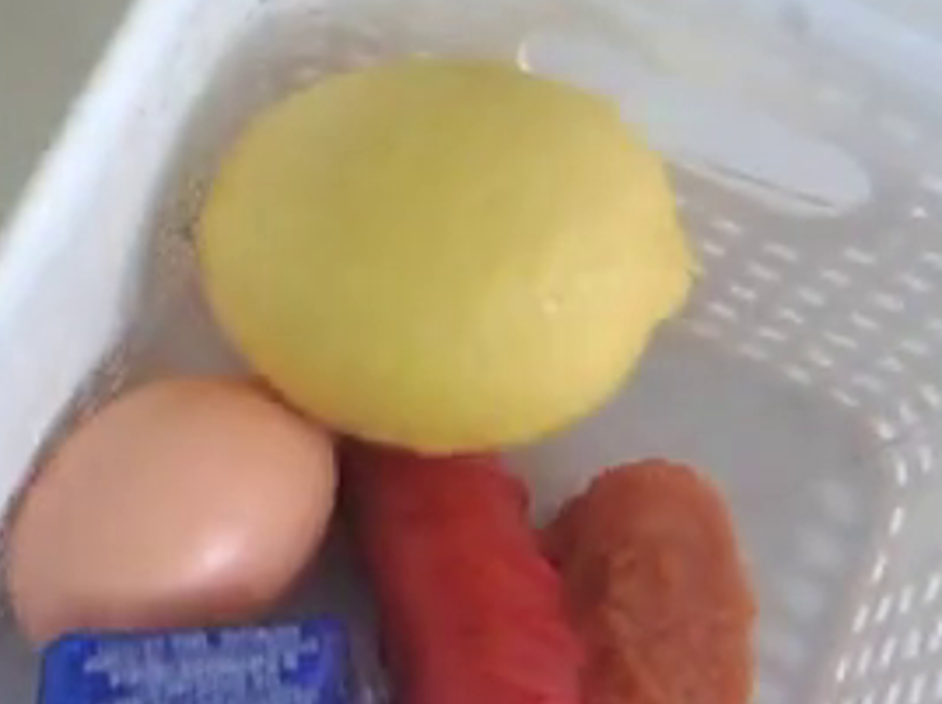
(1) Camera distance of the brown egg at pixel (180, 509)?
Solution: 24.6 centimeters
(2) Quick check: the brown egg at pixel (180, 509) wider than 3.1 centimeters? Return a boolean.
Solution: true
